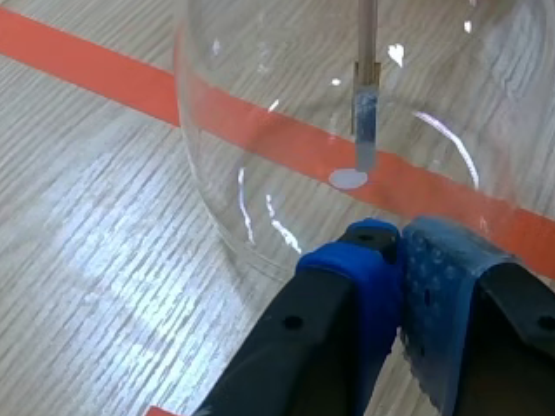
What's the distance from my viewpoint to the spot at (458, 133)? Answer in a sentence. The distance from the camera to the spot at (458, 133) is 21.9 centimeters.
closest to cam between the spot at (162, 343) and the spot at (355, 340)? Answer in a sentence. Looking at the spot at (162, 343) and the spot at (355, 340), what sits nearer the lens is the spot at (355, 340).
Estimate the distance between the camera and the spot at (82, 406). Answer in a sentence. The picture puts the spot at (82, 406) at a depth of 17.7 centimeters.
please estimate depth for the spot at (374, 204)
Answer in a sentence. From the viewpoint of this photo, the spot at (374, 204) is 20.4 centimeters away.
I need to know: is the spot at (247, 181) over 9 centimeters from the camera? Yes.
Along the viewing direction, how far away is the spot at (120, 361)? Answer in a sentence. The spot at (120, 361) lies at roughly 18.3 centimeters from the camera.
Any idea how far the spot at (120, 361) is from the spot at (162, 343)? Answer in a sentence. Measured point to point, the spot at (120, 361) and the spot at (162, 343) are 1.1 centimeters apart.
